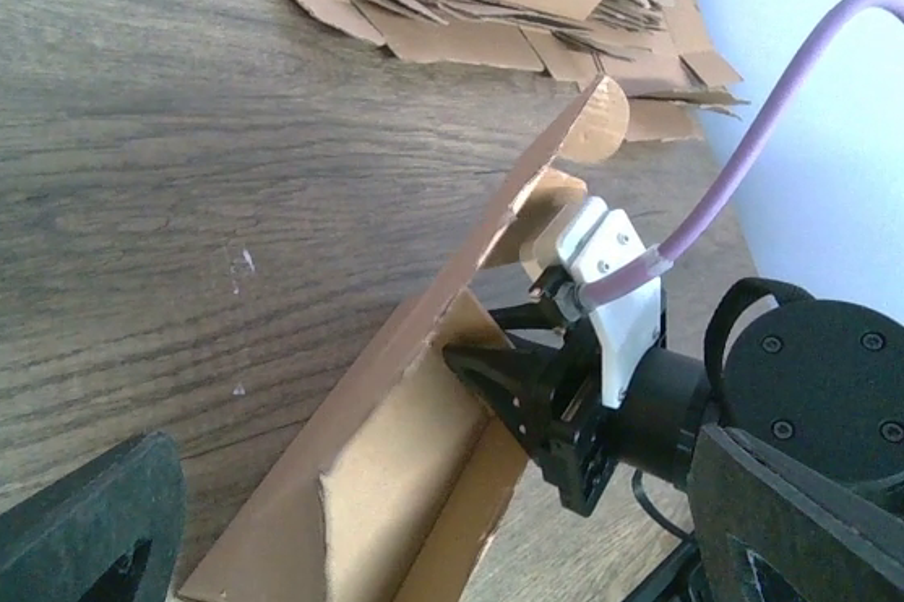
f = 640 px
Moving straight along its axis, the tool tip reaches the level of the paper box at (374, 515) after 139 millimeters.
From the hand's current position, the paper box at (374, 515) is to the left.
